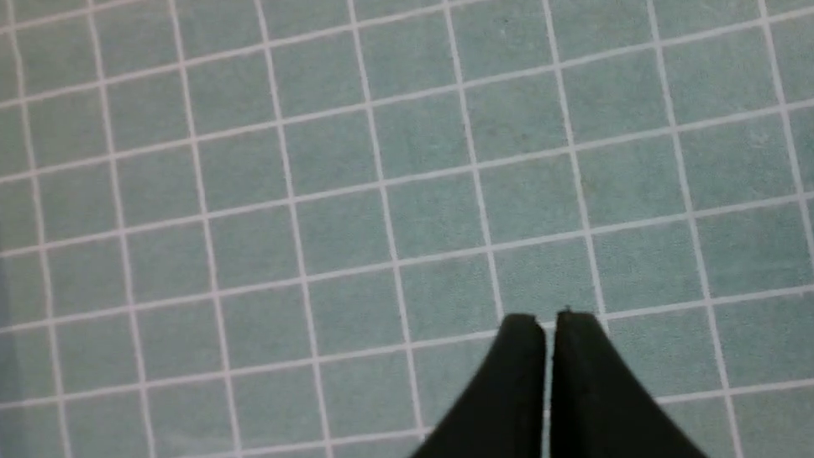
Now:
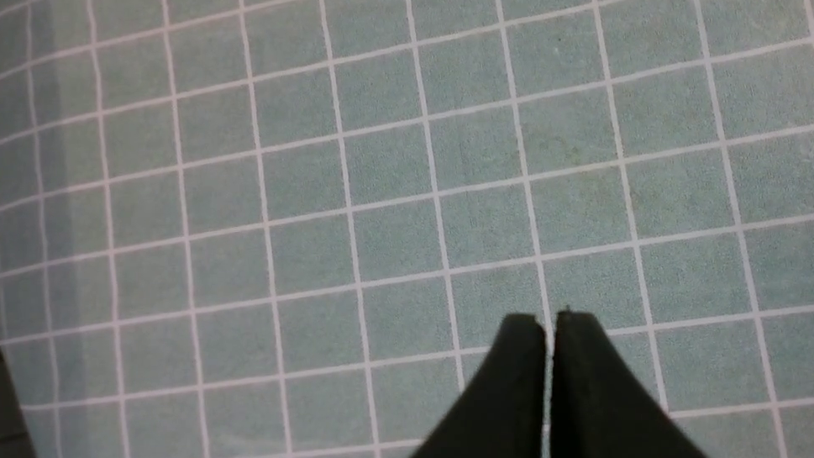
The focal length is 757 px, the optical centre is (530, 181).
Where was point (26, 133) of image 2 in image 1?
out of view
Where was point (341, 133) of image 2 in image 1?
[280, 120]
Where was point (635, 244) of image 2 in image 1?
[587, 232]
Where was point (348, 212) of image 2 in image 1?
[290, 202]
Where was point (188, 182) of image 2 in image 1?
[121, 173]
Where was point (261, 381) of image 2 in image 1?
[206, 378]
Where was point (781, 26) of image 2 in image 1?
[731, 7]
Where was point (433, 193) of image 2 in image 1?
[379, 182]
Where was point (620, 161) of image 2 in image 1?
[570, 148]
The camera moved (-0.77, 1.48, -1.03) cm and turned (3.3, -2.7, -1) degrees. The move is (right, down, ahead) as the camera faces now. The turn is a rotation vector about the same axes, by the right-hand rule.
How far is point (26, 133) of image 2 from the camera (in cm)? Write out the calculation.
Match in image 1: out of view, so can't triangulate
Depth ≈ 43.5 cm
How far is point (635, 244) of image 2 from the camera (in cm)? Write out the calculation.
Match in image 1: (587, 232)
Lens distortion: small
Corrected for the turn = (587, 232) rotated by (-3.3, 2.7, 1) degrees = (622, 278)
Parallax in y = 278 − 244 = 34 px
Pixels from centre = 278 − 181 = 97 px
Depth = (focal length × move down − pixels from centre × move ahead) ÷ parallax = (757 × 1.48 − 97 × (-1.03)) ÷ 34 = (1120.36 − (-99.91)) ÷ 34 = 1220.27 ÷ 34 = 35.9 cm
